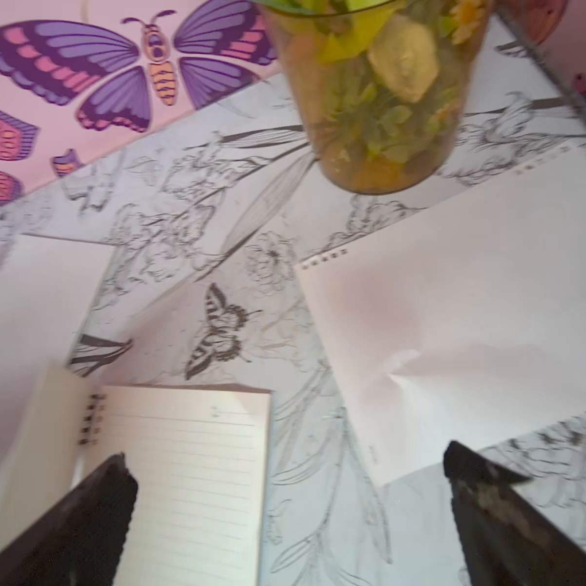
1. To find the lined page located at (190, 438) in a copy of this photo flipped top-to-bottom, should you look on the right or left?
Left
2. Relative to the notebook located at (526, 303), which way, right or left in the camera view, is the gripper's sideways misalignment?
Left
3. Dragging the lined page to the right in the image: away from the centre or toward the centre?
Toward the centre
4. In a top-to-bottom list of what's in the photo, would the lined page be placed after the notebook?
Yes
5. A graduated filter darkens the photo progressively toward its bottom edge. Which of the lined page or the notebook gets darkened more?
The lined page
